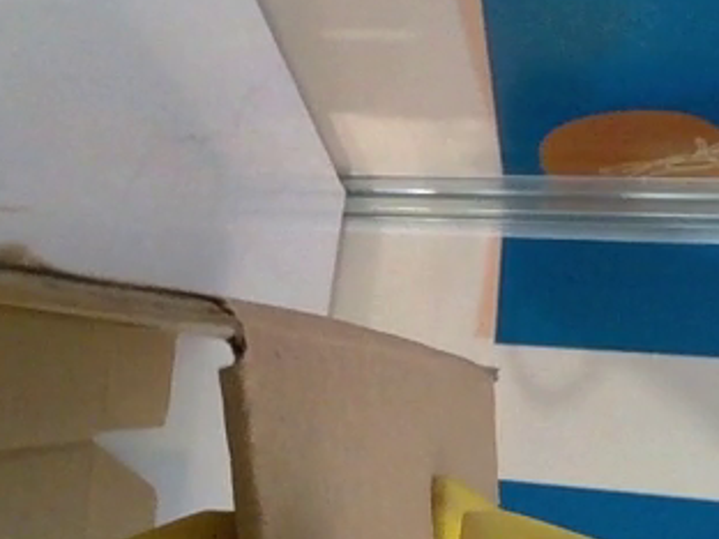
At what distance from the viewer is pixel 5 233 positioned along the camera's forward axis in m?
0.306

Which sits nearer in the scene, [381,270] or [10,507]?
[10,507]

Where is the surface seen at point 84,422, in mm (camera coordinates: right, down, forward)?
(-109, 60, 359)

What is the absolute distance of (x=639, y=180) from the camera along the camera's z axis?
752 millimetres

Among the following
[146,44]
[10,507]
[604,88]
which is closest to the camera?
[10,507]

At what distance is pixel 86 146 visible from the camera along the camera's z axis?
1.159 feet

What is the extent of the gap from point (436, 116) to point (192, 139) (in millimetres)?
288

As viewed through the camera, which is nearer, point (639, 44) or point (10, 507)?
point (10, 507)

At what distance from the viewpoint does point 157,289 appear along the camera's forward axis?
41.9cm

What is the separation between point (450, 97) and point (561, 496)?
12.35 inches

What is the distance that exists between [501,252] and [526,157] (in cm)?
9.1

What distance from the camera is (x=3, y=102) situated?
0.985ft

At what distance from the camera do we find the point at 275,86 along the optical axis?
57.1 centimetres

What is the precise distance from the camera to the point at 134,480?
0.405 metres

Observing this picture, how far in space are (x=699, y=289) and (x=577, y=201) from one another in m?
0.121

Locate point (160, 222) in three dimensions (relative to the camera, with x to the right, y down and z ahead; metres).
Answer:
(-0.093, -0.022, 0.421)

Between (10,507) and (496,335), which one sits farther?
(496,335)

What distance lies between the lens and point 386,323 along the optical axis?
2.559 feet

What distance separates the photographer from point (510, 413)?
0.733 meters

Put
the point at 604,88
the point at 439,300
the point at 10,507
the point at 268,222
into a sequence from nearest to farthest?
1. the point at 10,507
2. the point at 268,222
3. the point at 604,88
4. the point at 439,300

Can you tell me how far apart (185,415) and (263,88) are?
0.209m

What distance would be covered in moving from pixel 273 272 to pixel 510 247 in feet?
0.906

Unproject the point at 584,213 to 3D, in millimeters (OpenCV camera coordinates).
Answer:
(190, -49, 772)
